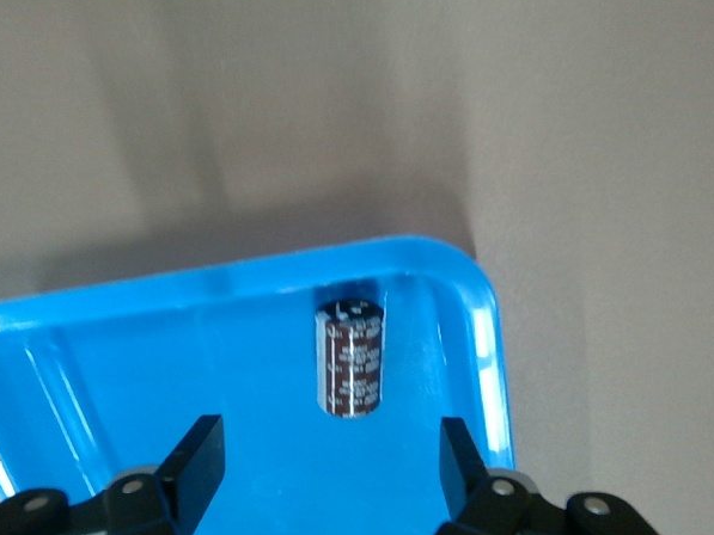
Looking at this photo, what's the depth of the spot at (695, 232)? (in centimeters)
19.6 cm.

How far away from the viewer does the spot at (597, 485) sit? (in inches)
9.4 in.

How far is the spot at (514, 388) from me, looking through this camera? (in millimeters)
227 mm.

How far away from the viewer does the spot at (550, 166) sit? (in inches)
7.6 in.

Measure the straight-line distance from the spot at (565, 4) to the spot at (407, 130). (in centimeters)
7.5 cm.

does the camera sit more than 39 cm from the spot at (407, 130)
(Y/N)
N.

